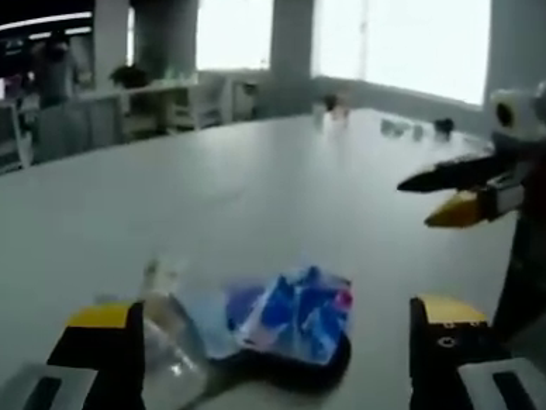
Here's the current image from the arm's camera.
Query: Work out how far the point at (498, 16) is from the camera's viewpoint.
Result: About 1.39 m.
Query: Checking: how far is the point at (109, 138) from my camera right now?
Result: About 1.24 m.
Query: What distance is the point at (83, 296) from the camera at?
Result: About 0.36 m.
Query: closer one? the point at (38, 17) / the point at (69, 278)
Result: The point at (69, 278).
Query: How far off is the point at (261, 262) from whoever took this picture?
Result: About 0.48 m.
Query: the depth at the point at (367, 51)?
Result: About 2.34 m.
